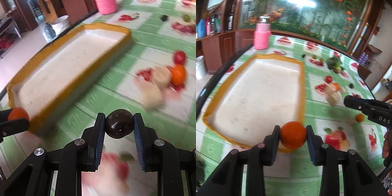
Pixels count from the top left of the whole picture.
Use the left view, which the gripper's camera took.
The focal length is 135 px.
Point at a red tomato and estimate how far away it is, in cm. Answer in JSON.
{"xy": [180, 56], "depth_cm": 23.0}
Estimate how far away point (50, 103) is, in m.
0.186
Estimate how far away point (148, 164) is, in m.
0.064
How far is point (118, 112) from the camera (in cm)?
11.8
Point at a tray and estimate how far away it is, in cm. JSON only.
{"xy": [108, 29], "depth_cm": 32.7}
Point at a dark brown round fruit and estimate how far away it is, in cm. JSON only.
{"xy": [119, 126], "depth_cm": 10.9}
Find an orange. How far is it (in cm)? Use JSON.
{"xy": [17, 114], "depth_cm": 13.9}
